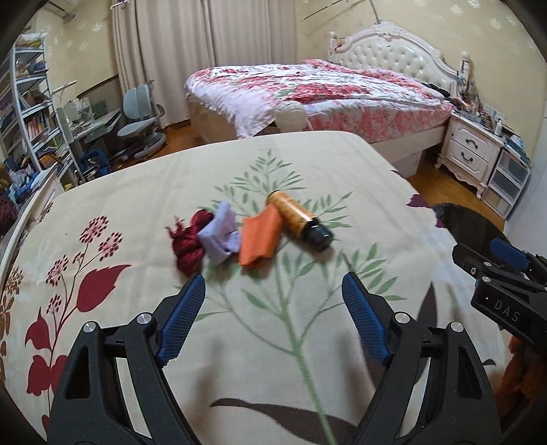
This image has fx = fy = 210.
> Give the depth of the lilac scrap at (x=219, y=236) relative to the camera. (in millimetres) A rough figure will do. Digits only.
159
> Give an estimate of the distance between the pink floral quilt at (x=308, y=89) and the blue chair at (x=140, y=120). (in millimetres) A rough figure will do. Digits only.
2152
> What's the depth of the pink floral quilt at (x=308, y=89) in this frame in millimetres? A rough figure will do. Digits only.
624
> Relative to the camera, is the blue chair at (x=140, y=120) farther off than the dark red wad at (x=188, y=240)? Write 1 for yes and 0 for no.
1
> Measure how far the spot at pixel (x=236, y=64) and the dark red wad at (x=188, y=240) are from each other. (in millimetres) A rough figure will do. Digits only.
2980
> Is the floral cloth at (x=137, y=192) nearer to the camera than the orange scrap at (x=258, y=240), or the other way round?
orange scrap
> Tell me how far into the scene the spot at pixel (x=414, y=180) sits, measured from the camera. (in millimetres) A rough figure will do. Digits only.
1316
> For the spot at pixel (x=236, y=64) and the black cap at (x=317, y=235), whose distance to the camera is larger?
spot at pixel (x=236, y=64)
